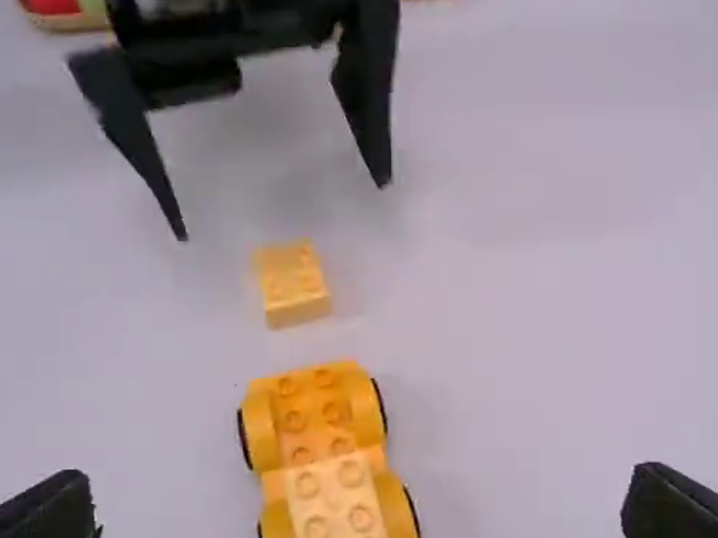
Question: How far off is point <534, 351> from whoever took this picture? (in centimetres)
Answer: 27.9 centimetres

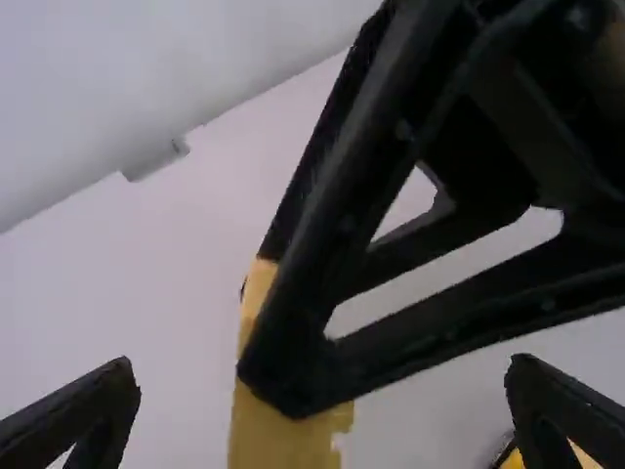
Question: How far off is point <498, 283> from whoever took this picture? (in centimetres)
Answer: 6.0 centimetres

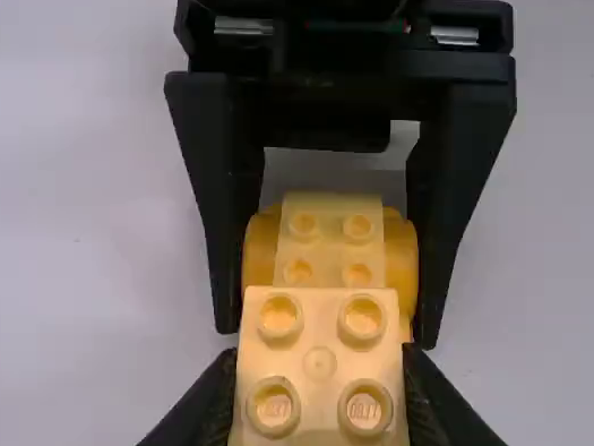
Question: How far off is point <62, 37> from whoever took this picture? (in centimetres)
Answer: 26.7 centimetres

